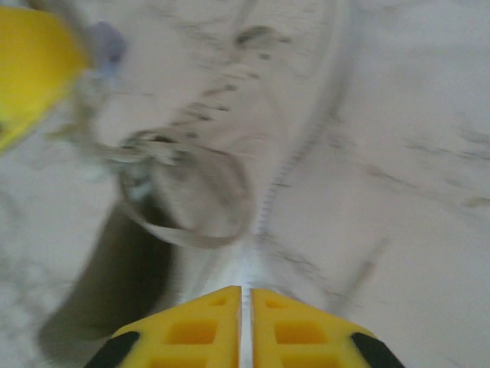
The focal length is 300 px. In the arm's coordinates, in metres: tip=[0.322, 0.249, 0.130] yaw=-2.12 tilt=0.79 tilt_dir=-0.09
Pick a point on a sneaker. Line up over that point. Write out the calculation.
Sneaker: pixel (253, 130)
Going straight down, the gripper lands at: (322, 284)
Offset right in the picture ≈ -0.018 m
Offset up in the picture ≈ 0.083 m
Picture right, in the arm's axes = (cos(yaw), sin(yaw)) = (cos(-2.12), sin(-2.12)) = (-0.522, -0.853)
Picture up, in the arm's axes = (-sin(yaw), cos(yaw)) = (0.853, -0.522)
Move = offset right × picture right + offset up × picture up = -0.018 × (-0.522, -0.853) + 0.083 × (0.853, -0.522) = (0.080, -0.028) m
Target = tip + move = (0.322, 0.249) + (0.080, -0.028) = (0.402, 0.221) m
Distance to move = √(0.080² + (-0.028)²) = 0.085 m
Lined up to begin with (within 0.02 m)? 0.085 ≥ 0.02, so no
